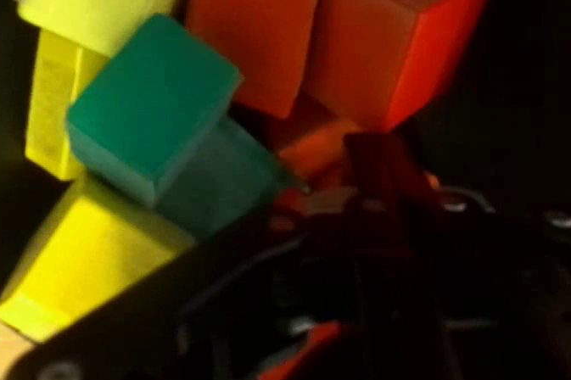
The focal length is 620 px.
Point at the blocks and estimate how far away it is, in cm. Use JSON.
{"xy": [257, 19], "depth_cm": 15.6}
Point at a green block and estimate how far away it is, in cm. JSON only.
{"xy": [150, 97], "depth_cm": 14.2}
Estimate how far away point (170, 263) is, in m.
0.107
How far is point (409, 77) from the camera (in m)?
0.155
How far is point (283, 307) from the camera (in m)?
0.117
